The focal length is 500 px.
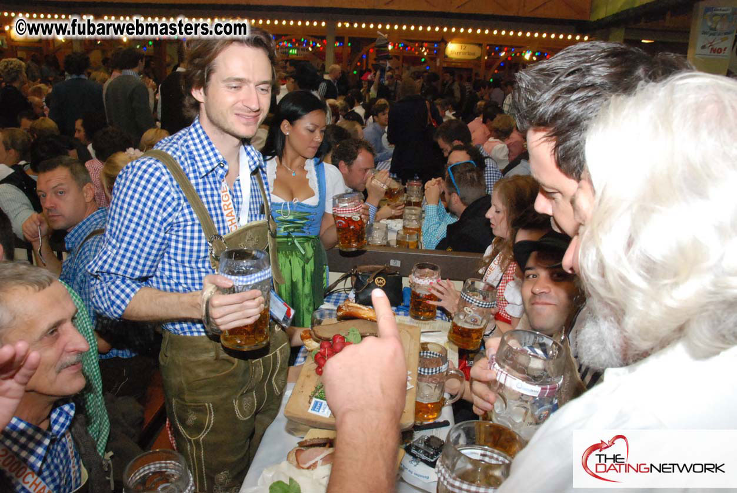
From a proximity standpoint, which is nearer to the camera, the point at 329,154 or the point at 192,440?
the point at 192,440

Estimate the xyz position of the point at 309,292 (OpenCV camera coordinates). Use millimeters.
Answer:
(-296, 234, 2514)

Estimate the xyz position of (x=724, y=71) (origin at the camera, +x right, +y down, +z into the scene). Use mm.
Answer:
(5389, -2641, 7547)

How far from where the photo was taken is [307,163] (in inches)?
112

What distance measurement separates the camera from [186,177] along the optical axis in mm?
1511

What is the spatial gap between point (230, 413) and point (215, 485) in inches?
11.9

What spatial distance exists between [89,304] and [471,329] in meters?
1.66

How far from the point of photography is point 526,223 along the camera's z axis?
2.26m

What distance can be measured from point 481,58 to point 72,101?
1127 cm

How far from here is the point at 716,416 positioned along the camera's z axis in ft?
2.21

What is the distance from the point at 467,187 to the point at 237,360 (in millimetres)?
2264

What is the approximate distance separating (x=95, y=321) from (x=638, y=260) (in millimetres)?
2200

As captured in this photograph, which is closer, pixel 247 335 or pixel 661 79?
pixel 661 79

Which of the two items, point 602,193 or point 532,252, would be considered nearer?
point 602,193

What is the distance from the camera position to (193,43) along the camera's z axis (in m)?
1.72

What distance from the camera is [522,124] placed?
119cm

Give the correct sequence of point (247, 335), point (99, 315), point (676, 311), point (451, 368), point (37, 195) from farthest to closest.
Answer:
point (37, 195), point (99, 315), point (451, 368), point (247, 335), point (676, 311)

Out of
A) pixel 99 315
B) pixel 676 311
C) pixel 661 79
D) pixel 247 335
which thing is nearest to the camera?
pixel 676 311

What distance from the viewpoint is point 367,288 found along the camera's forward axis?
2.44 meters

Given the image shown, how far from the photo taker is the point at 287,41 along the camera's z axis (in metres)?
13.8

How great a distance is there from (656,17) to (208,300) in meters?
10.4

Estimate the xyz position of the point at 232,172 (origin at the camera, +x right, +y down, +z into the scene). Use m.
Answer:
(-0.47, -0.25, 1.71)

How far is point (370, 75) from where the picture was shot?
11.2m
